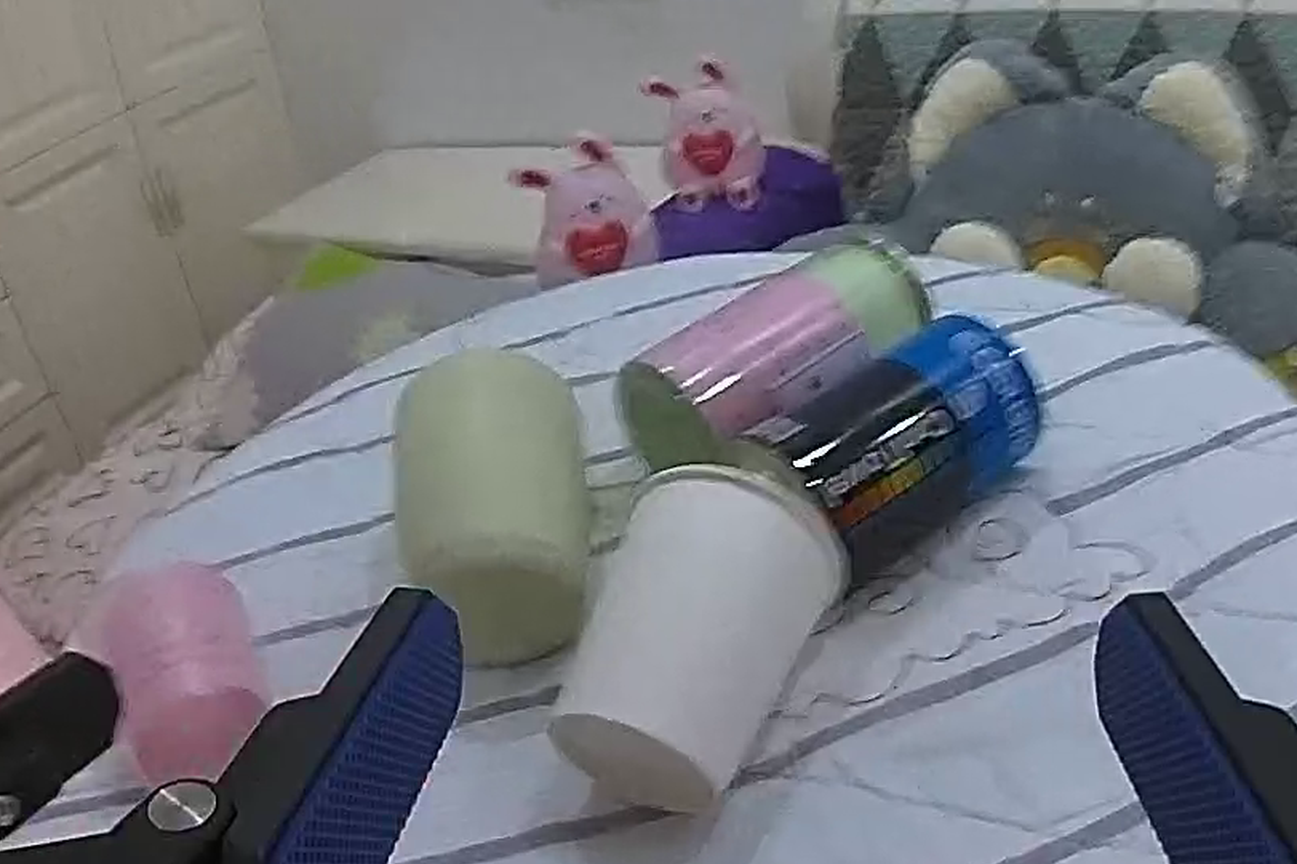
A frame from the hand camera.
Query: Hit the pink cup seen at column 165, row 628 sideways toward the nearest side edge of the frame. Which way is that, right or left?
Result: left
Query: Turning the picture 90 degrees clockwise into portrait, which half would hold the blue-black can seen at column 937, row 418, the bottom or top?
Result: bottom
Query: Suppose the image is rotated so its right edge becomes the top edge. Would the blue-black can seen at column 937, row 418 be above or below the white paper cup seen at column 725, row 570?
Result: above
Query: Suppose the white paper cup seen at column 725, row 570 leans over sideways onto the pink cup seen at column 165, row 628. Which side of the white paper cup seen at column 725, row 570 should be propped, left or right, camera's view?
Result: left
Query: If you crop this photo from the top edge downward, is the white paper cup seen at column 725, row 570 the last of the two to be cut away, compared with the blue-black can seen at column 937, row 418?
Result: yes
